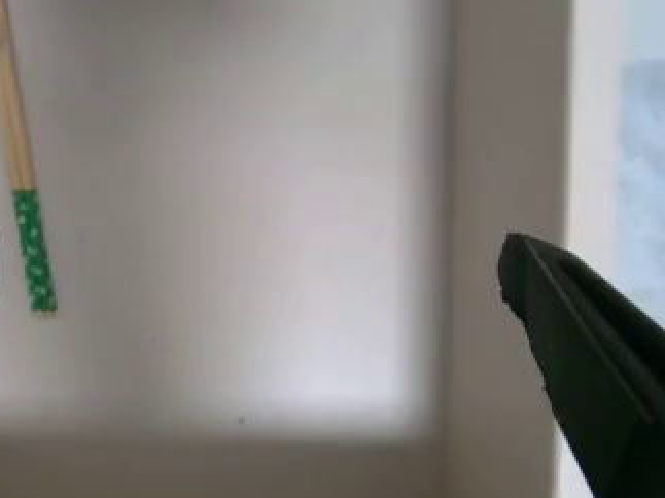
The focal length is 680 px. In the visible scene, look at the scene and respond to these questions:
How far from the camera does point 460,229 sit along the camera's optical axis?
1.233ft

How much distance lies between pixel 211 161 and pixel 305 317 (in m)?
0.107

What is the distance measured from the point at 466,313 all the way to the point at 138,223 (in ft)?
0.618

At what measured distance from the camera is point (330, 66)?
1.283 feet

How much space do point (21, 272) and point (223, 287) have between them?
0.392 ft

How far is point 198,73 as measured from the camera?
38.3cm

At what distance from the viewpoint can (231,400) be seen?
393 millimetres

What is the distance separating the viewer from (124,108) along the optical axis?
0.379 meters

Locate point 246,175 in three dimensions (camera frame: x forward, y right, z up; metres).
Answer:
(0.393, -0.051, 0.043)

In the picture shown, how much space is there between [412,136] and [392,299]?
0.310 ft

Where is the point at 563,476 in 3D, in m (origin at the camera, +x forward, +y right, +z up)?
(0.269, 0.084, -0.085)

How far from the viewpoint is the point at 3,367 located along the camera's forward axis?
1.218 feet

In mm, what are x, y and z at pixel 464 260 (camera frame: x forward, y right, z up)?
(372, 67, -6)

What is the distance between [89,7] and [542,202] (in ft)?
0.863

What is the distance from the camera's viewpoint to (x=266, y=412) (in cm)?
39.6

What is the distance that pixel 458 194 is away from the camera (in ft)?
1.241

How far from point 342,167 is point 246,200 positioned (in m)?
0.059

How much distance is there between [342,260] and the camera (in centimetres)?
40.2
